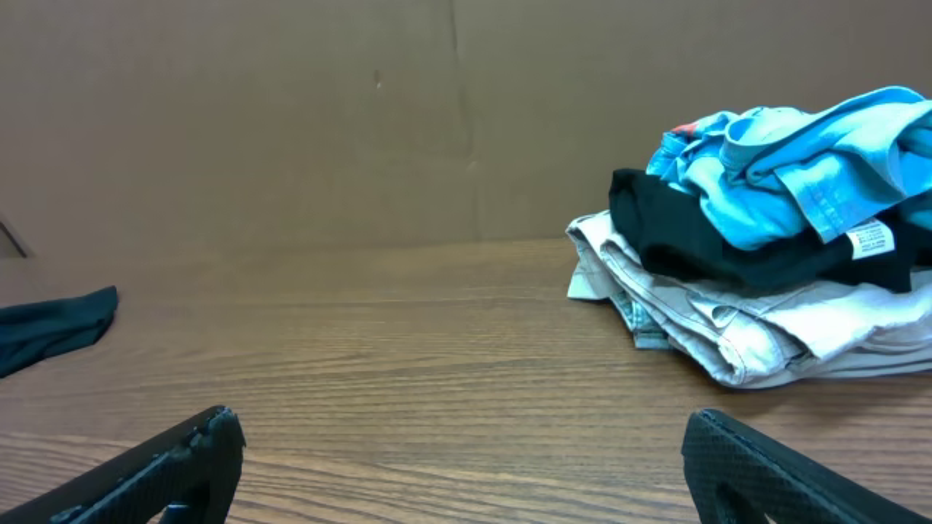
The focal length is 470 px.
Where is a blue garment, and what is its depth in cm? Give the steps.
Pixel: (788, 169)
Edge pixels: (785, 107), (802, 230)
Span in pixels = √((802 - 785)² + (230 - 107)²) = 124 px
Physical span ≈ 8.2 cm
Depth = focal length × physical span / span in pixels = 470 × 8.2 / 124 = 31.1 cm
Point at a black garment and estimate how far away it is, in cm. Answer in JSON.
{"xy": [50, 328], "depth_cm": 53.8}
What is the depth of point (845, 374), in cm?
33.3
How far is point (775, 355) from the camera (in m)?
0.306
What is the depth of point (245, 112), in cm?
61.6
